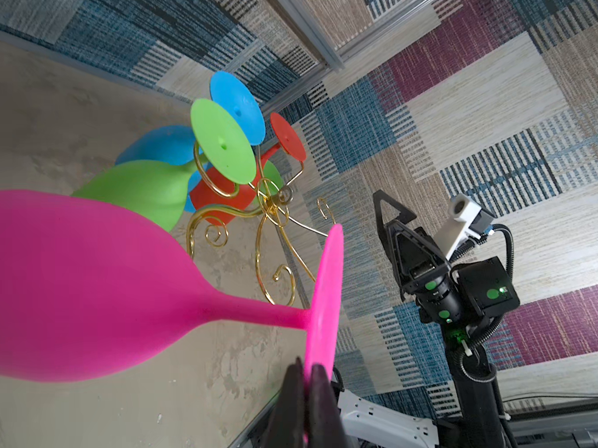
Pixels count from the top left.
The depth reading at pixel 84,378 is 122 millimetres.
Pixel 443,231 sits 436 millimetres from the camera.
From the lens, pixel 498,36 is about 698 millimetres away.
